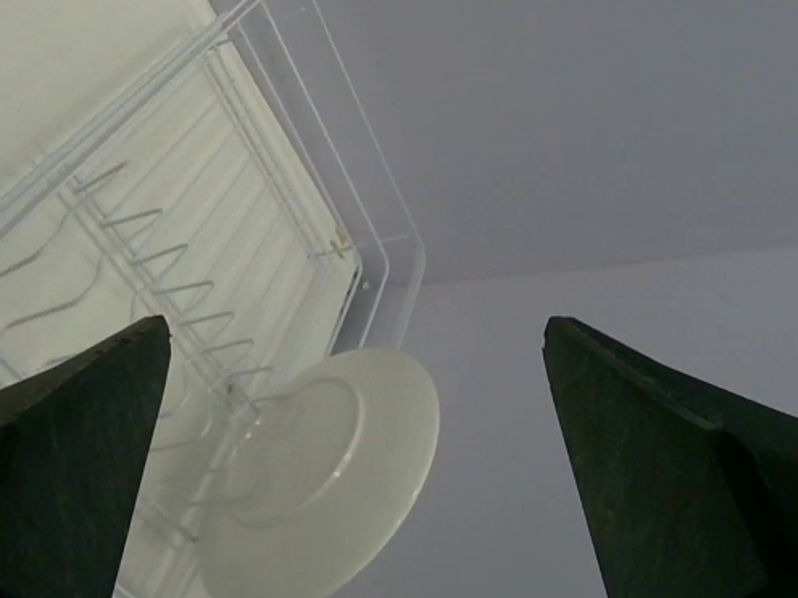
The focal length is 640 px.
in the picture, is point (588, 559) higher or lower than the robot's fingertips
Lower.

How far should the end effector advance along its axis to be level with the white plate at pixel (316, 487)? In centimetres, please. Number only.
5.6

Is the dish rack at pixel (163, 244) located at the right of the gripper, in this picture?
No.

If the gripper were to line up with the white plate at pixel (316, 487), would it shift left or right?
left

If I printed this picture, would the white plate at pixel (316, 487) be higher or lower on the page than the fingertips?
Lower.

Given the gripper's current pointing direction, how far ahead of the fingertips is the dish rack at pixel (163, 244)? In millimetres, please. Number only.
231

